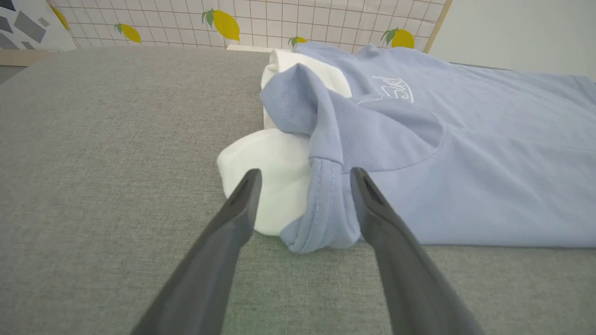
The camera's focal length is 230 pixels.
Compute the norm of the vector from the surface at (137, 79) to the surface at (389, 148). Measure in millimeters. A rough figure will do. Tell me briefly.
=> Around 279 mm.
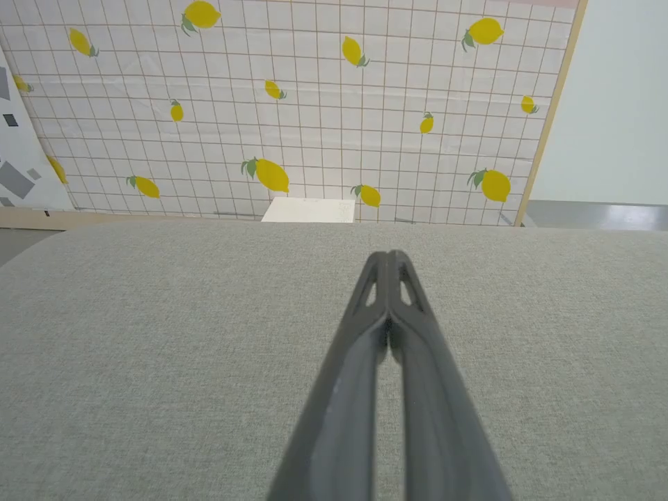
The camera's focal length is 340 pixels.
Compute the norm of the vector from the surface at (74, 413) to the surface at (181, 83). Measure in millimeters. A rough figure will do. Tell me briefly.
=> Around 774 mm.
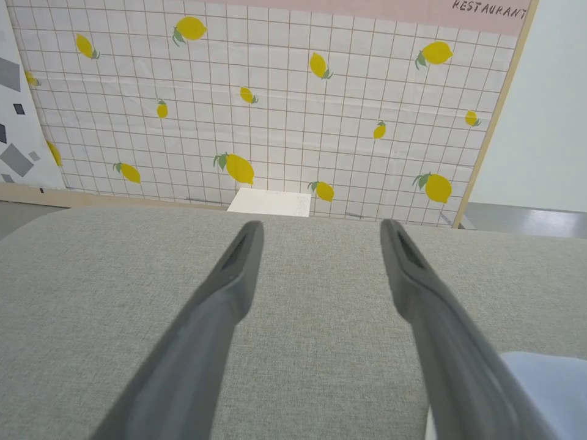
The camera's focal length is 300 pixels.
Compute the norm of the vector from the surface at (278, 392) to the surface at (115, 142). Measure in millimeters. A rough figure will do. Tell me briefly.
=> Around 935 mm.
